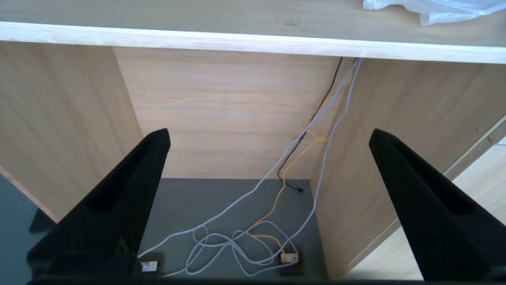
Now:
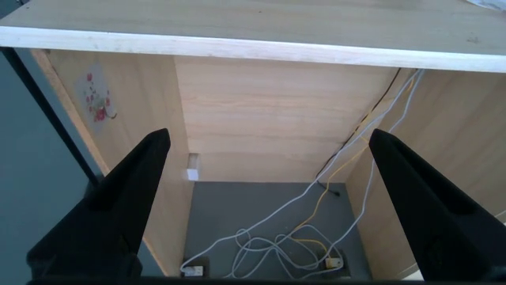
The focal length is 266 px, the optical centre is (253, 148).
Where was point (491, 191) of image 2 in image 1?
hidden
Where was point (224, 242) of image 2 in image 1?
[181, 237]
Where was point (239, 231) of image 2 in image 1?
[196, 226]
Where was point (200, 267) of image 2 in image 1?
[154, 263]
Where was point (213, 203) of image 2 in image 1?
[174, 199]
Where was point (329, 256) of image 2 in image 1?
[283, 251]
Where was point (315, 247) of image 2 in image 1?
[271, 242]
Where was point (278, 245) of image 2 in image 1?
[235, 240]
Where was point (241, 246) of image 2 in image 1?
[197, 242]
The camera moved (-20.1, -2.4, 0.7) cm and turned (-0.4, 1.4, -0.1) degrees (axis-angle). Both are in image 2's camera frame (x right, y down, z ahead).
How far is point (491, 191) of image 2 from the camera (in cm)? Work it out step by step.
Match in image 1: hidden, so can't triangulate
Estimated depth ≈ 59.5 cm
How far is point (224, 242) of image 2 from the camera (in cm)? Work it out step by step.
Match in image 1: (181, 237)
Lens distortion: small
Without the rotation = (181, 237) rotated by (0.4, -1.4, 0.1) degrees = (174, 235)
Shift in x = 174 − 224 = -50 px
Pixels from centre = 174 − 253 = -79 px
Depth = (focal length × move right − pixels from centre × move ahead) / shift = (266 × (-20.1) − (-79) × 0.7) / (-50) = (-5346.6 − (-55.3)) / (-50) = -5291.3 / (-50) = 105.8 cm
